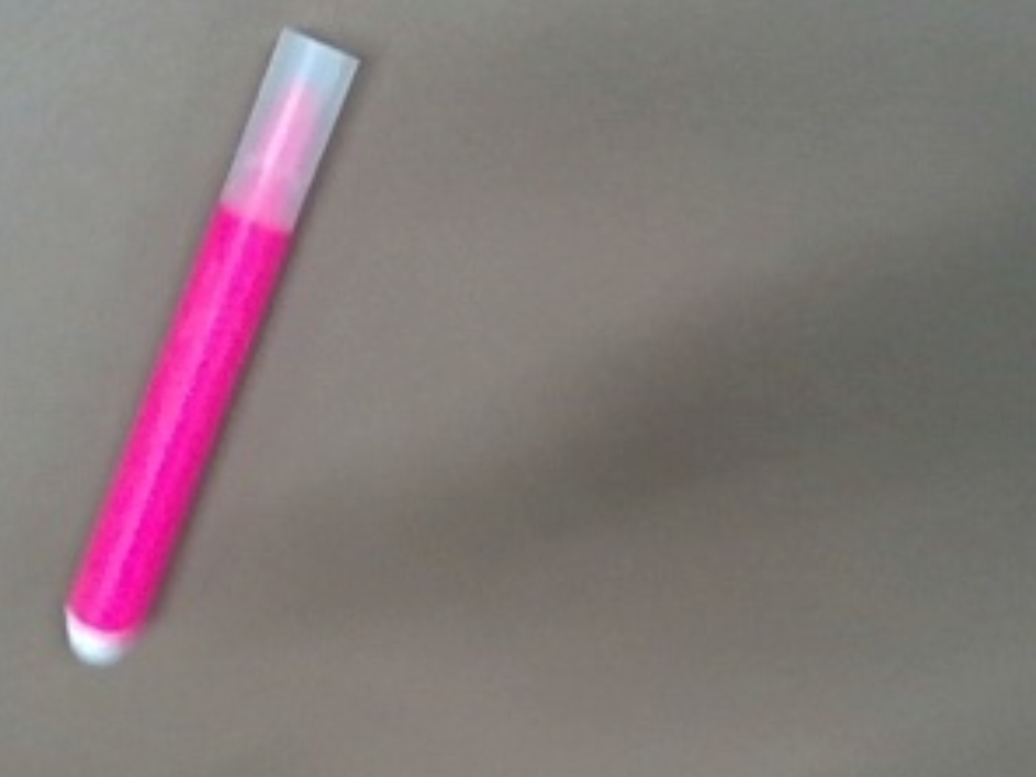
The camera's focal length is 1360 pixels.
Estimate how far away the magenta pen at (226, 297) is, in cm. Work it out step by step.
True span ≈ 13.8 cm
Edge pixels: (88, 663), (323, 44)
Apparent span = √((323 - 88)² + (663 - 44)²) = 662 px
Depth = focal length × true span / apparent span = 1360 × 13.8 / 662 = 28.4 cm
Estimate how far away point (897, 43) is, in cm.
26.8
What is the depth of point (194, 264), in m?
0.27
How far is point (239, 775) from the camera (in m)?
0.30
